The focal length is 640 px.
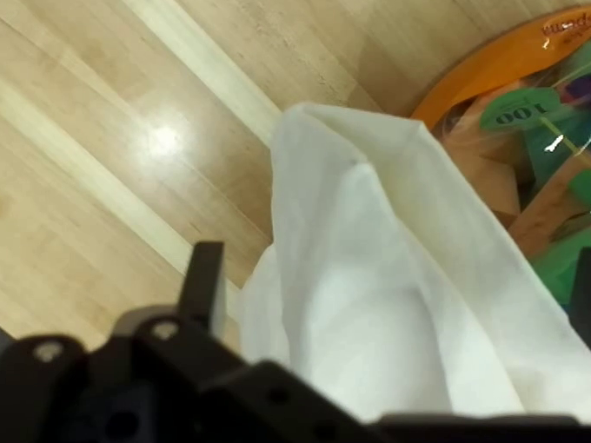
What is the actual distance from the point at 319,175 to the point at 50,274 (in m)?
0.386

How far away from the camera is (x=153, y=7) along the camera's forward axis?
0.408 metres

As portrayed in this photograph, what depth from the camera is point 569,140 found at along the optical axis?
0.309 m

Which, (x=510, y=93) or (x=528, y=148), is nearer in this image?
(x=528, y=148)

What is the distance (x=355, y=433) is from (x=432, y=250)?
12.3cm

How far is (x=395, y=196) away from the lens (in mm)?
210

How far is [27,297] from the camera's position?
21.62 inches

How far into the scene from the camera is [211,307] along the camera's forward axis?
0.125 metres

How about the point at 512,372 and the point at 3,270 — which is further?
the point at 3,270

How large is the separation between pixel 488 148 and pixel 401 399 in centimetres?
18.9

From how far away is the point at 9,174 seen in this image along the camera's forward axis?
1.595 ft

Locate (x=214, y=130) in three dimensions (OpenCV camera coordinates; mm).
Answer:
(-58, -65, 448)

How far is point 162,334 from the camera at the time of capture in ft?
0.364

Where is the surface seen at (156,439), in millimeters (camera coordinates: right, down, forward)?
(-25, 39, 115)

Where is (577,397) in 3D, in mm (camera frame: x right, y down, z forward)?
(86, 53, 198)

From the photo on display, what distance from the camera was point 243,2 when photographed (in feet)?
1.312

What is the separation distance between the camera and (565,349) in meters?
0.185

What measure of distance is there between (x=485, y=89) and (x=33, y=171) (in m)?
0.333

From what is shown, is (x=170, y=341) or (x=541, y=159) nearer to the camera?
(x=170, y=341)

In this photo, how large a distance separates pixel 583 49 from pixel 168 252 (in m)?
0.326

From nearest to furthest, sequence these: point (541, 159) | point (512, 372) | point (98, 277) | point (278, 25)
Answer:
point (512, 372) < point (541, 159) < point (278, 25) < point (98, 277)

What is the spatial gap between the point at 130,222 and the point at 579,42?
13.22 inches

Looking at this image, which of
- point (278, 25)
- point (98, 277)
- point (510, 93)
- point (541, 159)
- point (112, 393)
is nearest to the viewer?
point (112, 393)
